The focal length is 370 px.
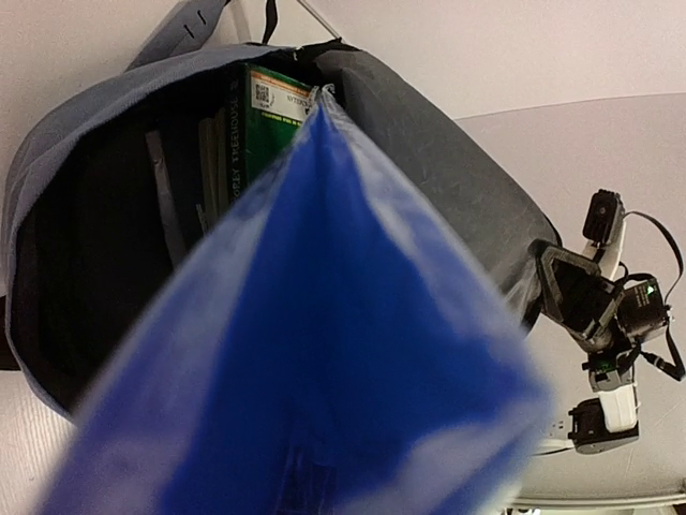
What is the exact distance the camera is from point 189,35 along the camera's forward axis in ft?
0.965

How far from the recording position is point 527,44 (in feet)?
1.948

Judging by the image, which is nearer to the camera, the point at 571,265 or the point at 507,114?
the point at 571,265

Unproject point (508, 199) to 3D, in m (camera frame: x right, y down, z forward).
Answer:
(0.144, -0.043, 0.276)

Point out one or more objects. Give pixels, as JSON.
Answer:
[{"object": "green book", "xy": [268, 113]}]

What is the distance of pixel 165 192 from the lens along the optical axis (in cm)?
27.1

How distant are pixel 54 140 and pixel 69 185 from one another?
0.138ft

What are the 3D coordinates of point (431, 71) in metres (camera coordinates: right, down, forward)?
(0.218, -0.400, 0.729)

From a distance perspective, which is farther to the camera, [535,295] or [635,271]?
[635,271]

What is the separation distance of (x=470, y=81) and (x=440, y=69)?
0.311 feet

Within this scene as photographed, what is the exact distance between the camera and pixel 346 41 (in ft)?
2.069

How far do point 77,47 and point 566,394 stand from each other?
3.446 feet

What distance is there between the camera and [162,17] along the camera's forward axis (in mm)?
266

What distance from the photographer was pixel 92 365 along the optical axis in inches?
8.08

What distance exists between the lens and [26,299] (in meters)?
0.170

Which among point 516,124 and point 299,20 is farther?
point 516,124

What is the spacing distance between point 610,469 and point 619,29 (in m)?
1.002

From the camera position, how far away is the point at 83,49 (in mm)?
203
